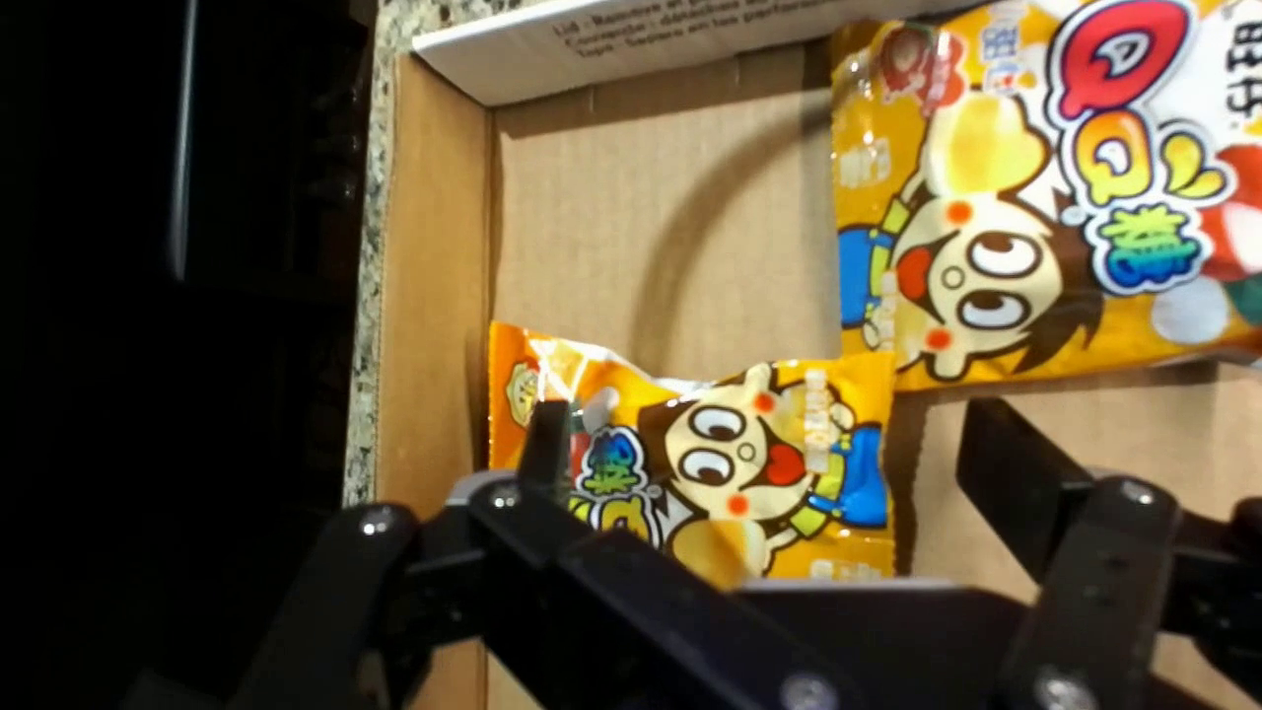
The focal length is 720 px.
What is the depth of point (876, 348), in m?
0.17
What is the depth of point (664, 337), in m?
0.20
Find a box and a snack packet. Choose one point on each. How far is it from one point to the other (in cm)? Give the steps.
Box: at (611, 210), depth ≈ 21.0 cm
Snack packet: at (730, 466), depth ≈ 18.9 cm
Gap across the image ≈ 7.8 cm
Depth gap = 21.0 - 18.9 = 2.1 cm
Total distance = √(gap across the image² + depth gap²) = √(7.8² + 2.1²) = 8.1 cm
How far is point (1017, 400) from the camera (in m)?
0.16
